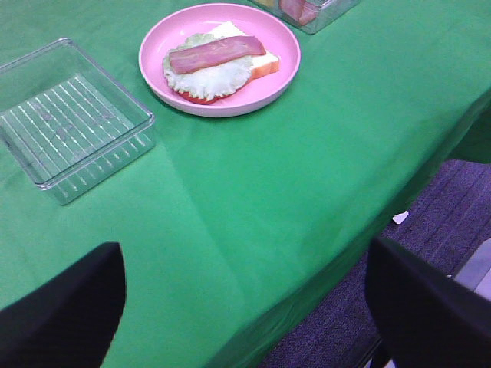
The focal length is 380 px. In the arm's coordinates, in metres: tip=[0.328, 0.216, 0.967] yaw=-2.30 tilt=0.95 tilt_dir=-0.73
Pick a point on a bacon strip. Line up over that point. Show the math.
Bacon strip: pixel (215, 53)
Where the gripper would land: (236, 361)
Gap right in the image ≈ -0.033 m
Gap up in the image ≈ 0.355 m
Image right, in the arm's axes = (cos(yaw), sin(yaw)) = (cos(-2.30), sin(-2.30)) = (-0.666, -0.746)
Image up, in the arm's axes = (-sin(yaw), cos(yaw)) = (0.746, -0.666)
Move = gap right × image right + gap up × image up = -0.033 × (-0.666, -0.746) + 0.355 × (0.746, -0.666) = (0.287, -0.212) m
Target = tip + move = (0.328, 0.216) + (0.287, -0.212) = (0.615, 0.004) m
Length of the move = √(0.287² + (-0.212)²) = 0.357 m
Lined up before moving (within 0.02 m)? 0.357 ≥ 0.02, so no
